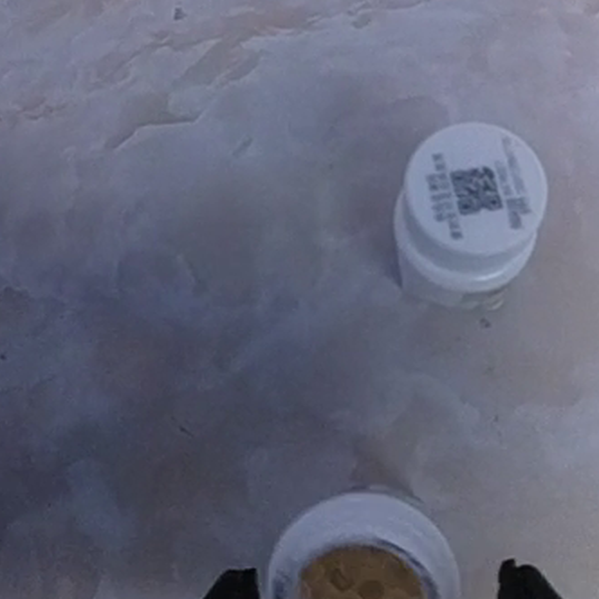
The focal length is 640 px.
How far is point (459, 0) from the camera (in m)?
0.18
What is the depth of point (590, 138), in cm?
16.5
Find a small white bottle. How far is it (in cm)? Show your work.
Pixel: (471, 199)
Endpoints: (400, 194), (537, 236)
Size in the image = √((537 - 400)² + (236 - 194)²) = 143 px
True size ≈ 2.5 cm
Depth = focal length · true size / size in the image = 640 · 2.5 / 143 = 11.2 cm
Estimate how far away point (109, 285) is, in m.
0.16
